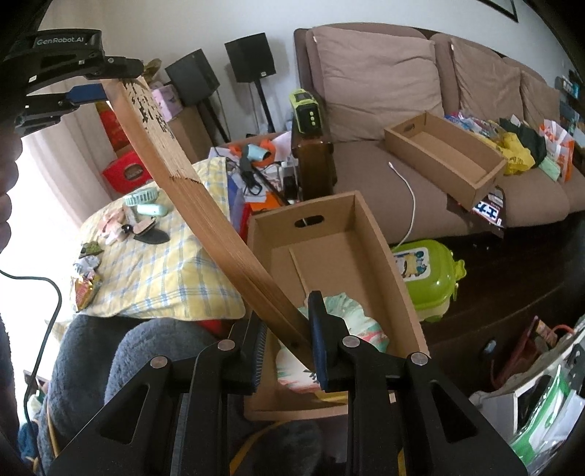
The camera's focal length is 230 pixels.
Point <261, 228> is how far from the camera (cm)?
The camera is 50.0 cm from point <261, 228>.
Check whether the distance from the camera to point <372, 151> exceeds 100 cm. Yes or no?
No.
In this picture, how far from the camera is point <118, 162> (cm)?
Around 70.2 cm.
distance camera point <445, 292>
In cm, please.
About 44.9 cm.
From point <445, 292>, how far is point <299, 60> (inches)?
The distance is about 44.0 in.
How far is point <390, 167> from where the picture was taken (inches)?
That's 24.7 in.
